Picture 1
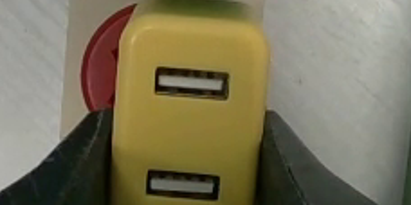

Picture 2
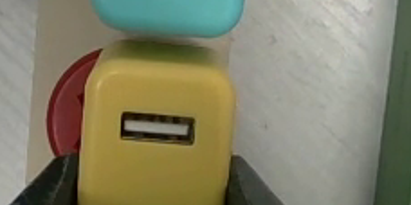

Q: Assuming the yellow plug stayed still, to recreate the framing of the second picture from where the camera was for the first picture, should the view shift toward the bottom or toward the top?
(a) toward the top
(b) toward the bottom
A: (a)
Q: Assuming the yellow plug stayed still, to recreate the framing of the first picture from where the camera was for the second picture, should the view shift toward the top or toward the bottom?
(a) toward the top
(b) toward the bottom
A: (b)
